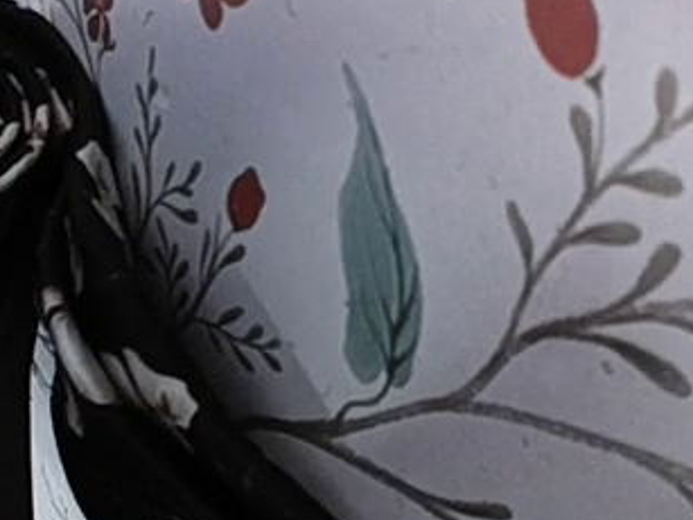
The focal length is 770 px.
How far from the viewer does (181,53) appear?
96mm

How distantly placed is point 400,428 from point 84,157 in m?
0.070

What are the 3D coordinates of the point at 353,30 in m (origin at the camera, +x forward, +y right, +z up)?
(0.071, 0.001, 0.022)

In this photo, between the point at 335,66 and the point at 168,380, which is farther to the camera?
the point at 168,380

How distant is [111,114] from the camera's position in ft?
0.384

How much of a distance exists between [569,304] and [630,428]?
0.43 inches

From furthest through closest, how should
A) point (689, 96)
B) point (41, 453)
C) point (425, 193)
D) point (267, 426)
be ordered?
point (41, 453) → point (267, 426) → point (425, 193) → point (689, 96)

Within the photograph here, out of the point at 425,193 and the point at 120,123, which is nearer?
the point at 425,193

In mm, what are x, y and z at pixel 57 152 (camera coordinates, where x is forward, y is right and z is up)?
(120, -47, 18)

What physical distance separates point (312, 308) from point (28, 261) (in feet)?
0.226

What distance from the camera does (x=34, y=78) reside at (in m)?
0.120

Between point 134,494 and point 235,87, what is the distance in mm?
68

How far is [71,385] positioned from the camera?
0.121 metres

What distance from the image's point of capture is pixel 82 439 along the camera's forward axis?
12.4 centimetres

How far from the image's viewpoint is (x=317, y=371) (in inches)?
3.50

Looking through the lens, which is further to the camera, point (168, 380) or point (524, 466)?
point (168, 380)

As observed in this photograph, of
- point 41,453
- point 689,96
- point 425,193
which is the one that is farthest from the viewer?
point 41,453

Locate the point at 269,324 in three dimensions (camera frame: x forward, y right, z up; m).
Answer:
(0.094, -0.009, -0.008)

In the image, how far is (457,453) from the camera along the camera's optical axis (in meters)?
0.073

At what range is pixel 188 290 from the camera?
0.110 metres

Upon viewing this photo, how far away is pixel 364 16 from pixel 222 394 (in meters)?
0.061

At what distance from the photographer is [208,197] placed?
99 millimetres
